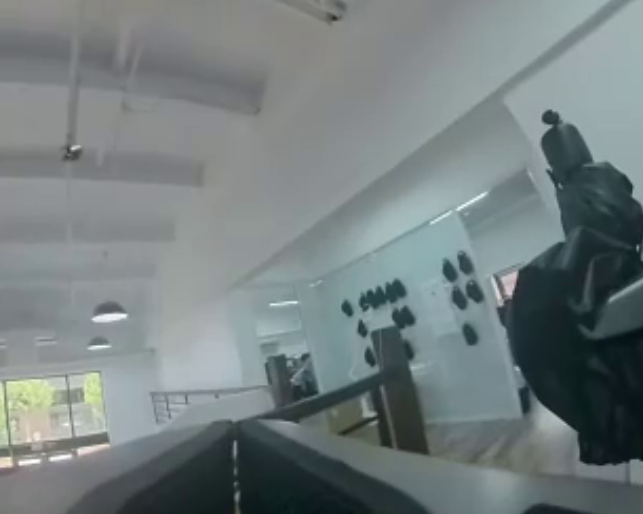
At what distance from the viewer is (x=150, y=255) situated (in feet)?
16.791

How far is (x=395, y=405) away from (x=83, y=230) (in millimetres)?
4441

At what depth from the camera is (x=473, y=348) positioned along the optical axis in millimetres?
3441

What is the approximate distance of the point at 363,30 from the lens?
1.945 meters

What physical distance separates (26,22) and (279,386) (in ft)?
11.984

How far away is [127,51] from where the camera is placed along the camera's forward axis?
185.6 cm

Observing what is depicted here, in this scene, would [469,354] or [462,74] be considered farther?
[469,354]

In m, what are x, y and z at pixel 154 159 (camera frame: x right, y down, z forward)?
(-1.855, -1.167, 3.225)

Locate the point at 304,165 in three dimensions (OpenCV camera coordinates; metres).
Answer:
(-0.114, -0.713, 2.458)

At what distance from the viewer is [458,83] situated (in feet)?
5.120

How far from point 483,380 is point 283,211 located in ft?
9.124

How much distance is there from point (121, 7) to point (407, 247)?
3.727 metres

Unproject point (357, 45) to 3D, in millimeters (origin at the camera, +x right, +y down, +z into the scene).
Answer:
(305, -1423, 2004)

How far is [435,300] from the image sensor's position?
12.381ft

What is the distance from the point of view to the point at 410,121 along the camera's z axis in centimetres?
179.4

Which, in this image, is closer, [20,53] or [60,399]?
[20,53]

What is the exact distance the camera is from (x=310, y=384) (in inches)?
185.08

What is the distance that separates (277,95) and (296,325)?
3.515 m

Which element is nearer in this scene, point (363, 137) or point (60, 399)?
point (363, 137)

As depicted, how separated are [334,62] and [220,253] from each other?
7.669 feet

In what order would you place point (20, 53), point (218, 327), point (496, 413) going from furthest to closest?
point (218, 327), point (496, 413), point (20, 53)

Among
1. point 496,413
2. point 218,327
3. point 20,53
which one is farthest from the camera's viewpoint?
point 218,327

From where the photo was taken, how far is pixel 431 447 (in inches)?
117.51
